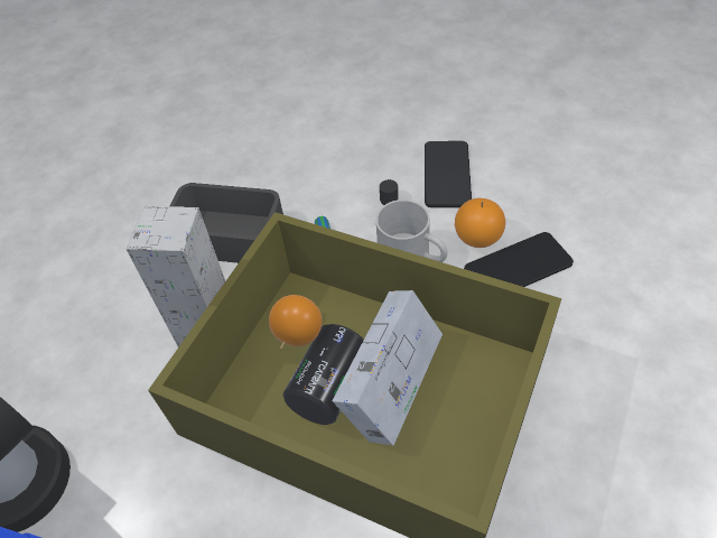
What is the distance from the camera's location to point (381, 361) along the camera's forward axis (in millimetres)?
778

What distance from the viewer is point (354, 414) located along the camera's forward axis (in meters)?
0.765

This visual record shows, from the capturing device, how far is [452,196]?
41.76 inches

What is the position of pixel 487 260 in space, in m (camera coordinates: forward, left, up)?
(0.973, -0.194, 0.013)

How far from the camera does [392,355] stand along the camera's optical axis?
2.610ft

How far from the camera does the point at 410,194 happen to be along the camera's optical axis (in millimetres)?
1082

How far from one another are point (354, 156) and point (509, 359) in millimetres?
472

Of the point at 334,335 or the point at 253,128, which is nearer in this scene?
the point at 334,335

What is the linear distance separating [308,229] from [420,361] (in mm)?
232

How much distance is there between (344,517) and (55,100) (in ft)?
3.370

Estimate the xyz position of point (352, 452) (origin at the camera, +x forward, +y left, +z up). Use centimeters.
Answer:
(80.6, 0.8, -22.7)

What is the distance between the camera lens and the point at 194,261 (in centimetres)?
78.1

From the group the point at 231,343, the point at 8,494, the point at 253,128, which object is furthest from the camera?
the point at 253,128

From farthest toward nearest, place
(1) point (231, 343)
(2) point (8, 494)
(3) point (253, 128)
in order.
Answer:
(3) point (253, 128) > (1) point (231, 343) > (2) point (8, 494)

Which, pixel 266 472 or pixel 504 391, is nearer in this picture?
pixel 266 472

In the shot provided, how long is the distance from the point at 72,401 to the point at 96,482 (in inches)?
5.06

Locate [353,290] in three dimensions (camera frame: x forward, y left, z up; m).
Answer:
(0.953, 0.007, -0.032)

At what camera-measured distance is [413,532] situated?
2.360 ft

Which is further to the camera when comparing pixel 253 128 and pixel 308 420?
pixel 253 128

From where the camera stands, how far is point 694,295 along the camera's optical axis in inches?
36.25

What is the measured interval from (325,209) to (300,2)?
65.9cm

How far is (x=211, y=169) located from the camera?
3.778ft

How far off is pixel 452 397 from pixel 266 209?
0.431 metres
